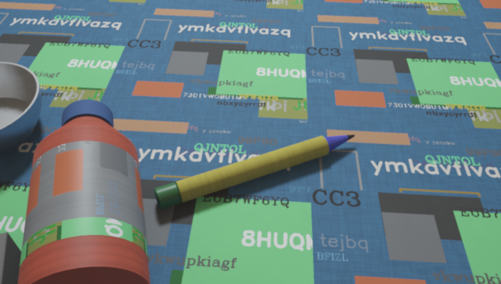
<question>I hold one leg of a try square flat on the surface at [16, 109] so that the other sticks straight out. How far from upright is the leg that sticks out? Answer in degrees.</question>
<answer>About 0 deg</answer>
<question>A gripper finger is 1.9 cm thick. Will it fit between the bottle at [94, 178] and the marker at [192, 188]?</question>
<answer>No</answer>
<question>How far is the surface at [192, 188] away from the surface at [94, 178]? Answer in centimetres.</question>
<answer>About 6.5 cm</answer>
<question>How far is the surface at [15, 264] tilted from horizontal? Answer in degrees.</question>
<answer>About 90 deg</answer>
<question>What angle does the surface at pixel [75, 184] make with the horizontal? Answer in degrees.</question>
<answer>About 3 deg</answer>
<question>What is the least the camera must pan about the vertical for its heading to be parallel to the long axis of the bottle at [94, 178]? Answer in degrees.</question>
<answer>About 14 deg</answer>
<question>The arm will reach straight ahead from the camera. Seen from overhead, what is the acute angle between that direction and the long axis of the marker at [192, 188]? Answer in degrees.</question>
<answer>About 66 deg</answer>
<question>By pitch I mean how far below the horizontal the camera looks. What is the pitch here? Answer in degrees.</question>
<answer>About 46 deg</answer>
